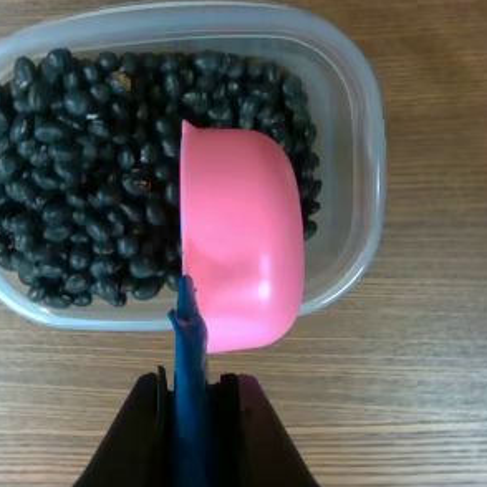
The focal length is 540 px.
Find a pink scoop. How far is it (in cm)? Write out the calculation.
Location: (241, 204)
Opposite edges: (235, 130), (249, 346)
Apparent size = sqrt((249 - 235)^2 + (346 - 130)^2) = 216 px
Actual size ≈ 6.5 cm
Depth = focal length * actual size / apparent size = 540 * 6.5 / 216 = 16.2 cm
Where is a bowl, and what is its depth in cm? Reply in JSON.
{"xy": [250, 28], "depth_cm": 18.8}
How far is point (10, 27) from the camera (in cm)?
26.1
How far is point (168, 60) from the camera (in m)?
0.217
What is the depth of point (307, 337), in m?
0.289
